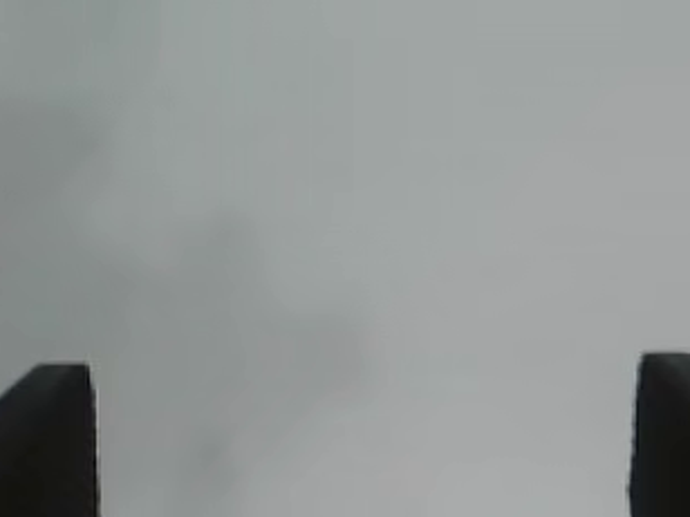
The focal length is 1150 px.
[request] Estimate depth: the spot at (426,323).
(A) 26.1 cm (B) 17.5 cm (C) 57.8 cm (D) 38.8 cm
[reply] (D) 38.8 cm
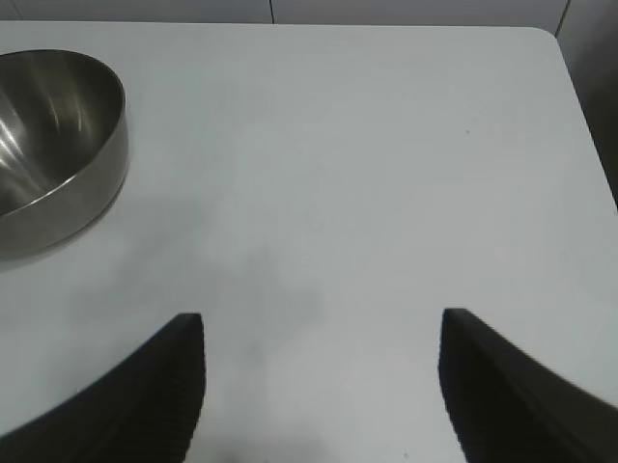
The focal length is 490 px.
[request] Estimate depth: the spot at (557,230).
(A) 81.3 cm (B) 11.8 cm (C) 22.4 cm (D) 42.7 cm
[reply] (D) 42.7 cm
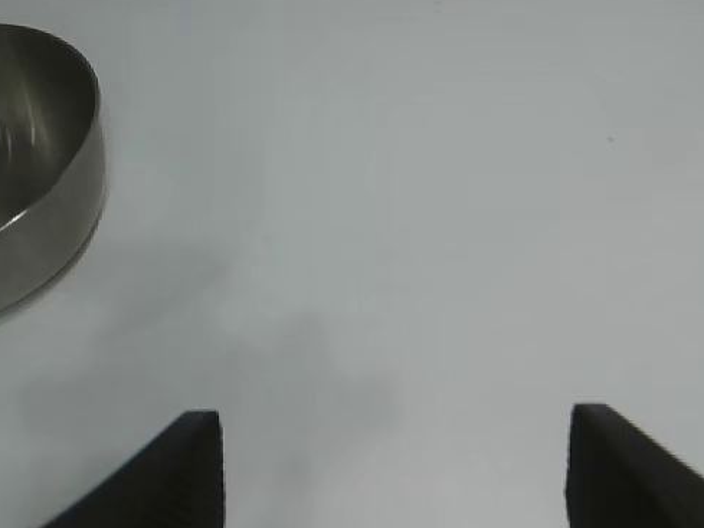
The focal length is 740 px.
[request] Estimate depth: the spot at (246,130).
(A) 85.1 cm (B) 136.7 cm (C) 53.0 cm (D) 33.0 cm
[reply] (C) 53.0 cm
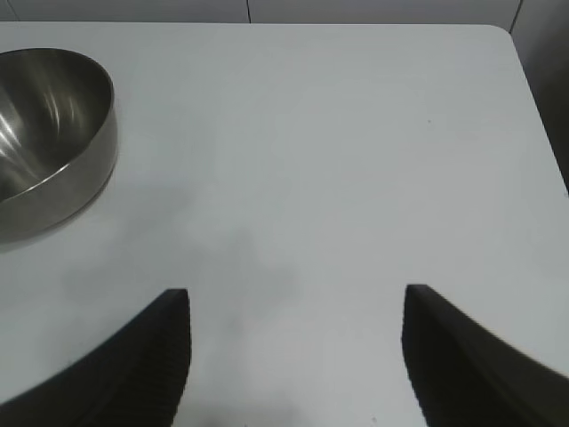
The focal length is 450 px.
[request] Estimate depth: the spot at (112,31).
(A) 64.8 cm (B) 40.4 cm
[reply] (A) 64.8 cm
